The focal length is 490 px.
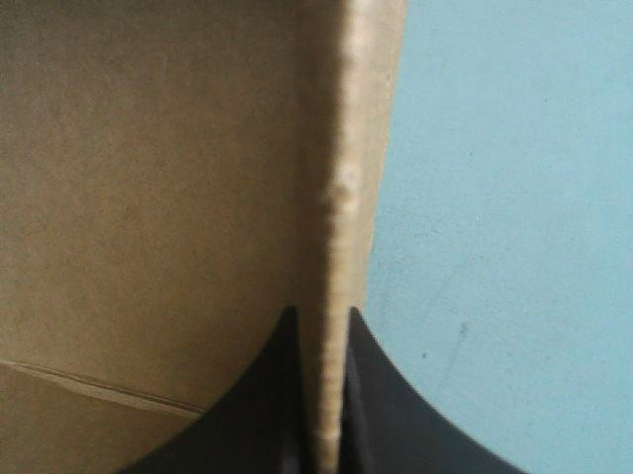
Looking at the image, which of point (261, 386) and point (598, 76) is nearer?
point (261, 386)

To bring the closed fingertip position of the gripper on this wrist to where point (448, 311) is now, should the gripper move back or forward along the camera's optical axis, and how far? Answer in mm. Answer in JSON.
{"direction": "forward", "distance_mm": 259}

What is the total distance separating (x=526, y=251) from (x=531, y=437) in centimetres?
14.0

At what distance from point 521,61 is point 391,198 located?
178 millimetres

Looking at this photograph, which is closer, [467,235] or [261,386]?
[261,386]

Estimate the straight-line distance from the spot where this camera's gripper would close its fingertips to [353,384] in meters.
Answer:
0.039

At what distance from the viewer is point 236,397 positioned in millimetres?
80

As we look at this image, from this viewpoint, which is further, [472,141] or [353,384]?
[472,141]

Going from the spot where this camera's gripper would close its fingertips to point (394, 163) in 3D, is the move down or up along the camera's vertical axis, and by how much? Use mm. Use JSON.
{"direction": "up", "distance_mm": 75}

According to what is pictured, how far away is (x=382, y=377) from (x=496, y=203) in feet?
1.144

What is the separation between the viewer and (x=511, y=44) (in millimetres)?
442

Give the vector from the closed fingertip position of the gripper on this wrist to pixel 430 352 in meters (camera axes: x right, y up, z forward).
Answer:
(0.086, -0.073, 0.251)

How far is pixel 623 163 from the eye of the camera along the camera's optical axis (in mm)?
422

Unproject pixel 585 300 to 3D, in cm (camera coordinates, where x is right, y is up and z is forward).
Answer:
(21.4, -6.9, 39.1)

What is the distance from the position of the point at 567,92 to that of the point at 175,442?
0.462 metres

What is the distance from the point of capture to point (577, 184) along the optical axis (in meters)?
0.414

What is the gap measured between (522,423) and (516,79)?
0.284m

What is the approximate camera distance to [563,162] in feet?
1.372

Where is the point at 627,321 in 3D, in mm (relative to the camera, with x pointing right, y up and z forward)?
(247, -85, 390)

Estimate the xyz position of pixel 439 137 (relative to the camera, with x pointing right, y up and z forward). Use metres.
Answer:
(0.105, 0.065, 0.415)

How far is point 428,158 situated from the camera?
0.410m

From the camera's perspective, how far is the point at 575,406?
372mm

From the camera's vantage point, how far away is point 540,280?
0.393 m

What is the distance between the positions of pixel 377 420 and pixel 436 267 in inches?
12.90

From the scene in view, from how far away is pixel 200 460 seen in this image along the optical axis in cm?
6.0
